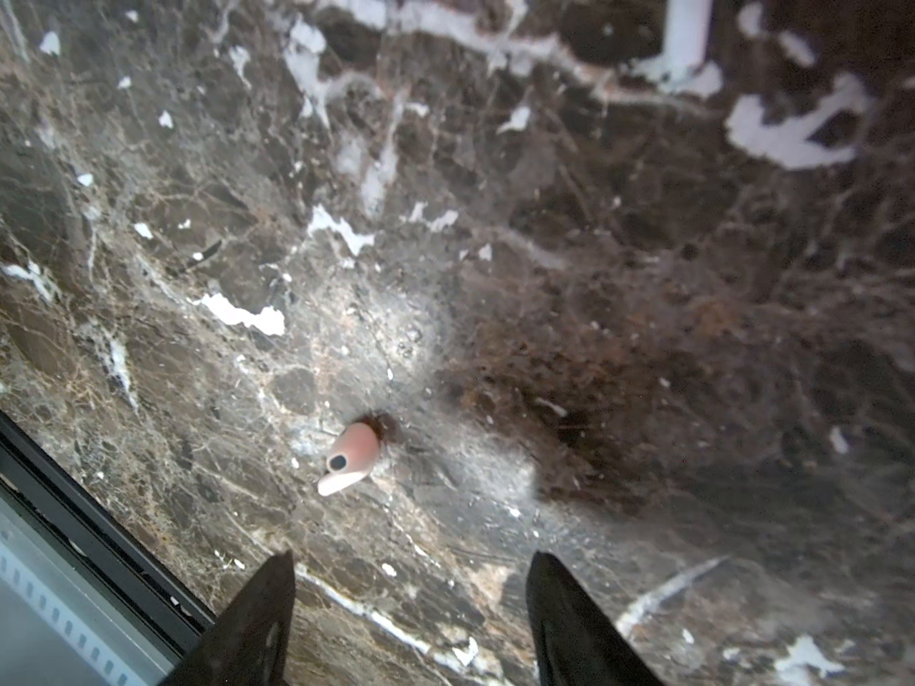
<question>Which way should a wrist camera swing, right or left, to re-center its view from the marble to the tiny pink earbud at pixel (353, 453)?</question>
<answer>left</answer>
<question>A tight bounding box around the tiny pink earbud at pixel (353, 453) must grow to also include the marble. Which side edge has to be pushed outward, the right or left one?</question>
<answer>right</answer>
